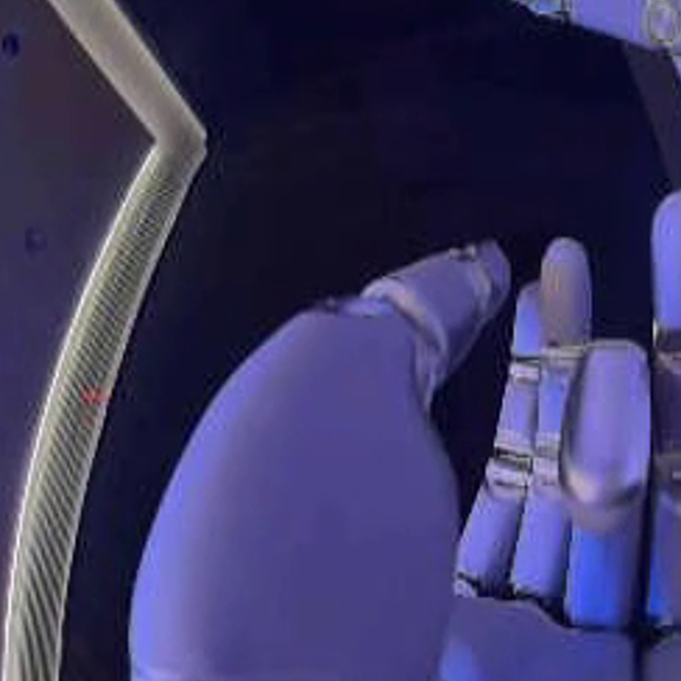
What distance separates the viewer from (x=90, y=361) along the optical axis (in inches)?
52.34

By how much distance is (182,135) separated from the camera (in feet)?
5.72

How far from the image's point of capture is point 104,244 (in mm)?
1432

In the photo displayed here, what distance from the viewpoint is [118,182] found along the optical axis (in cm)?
148.3

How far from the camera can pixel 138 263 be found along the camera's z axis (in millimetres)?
1513

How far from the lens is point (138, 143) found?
1557 mm

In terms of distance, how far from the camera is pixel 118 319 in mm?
1426
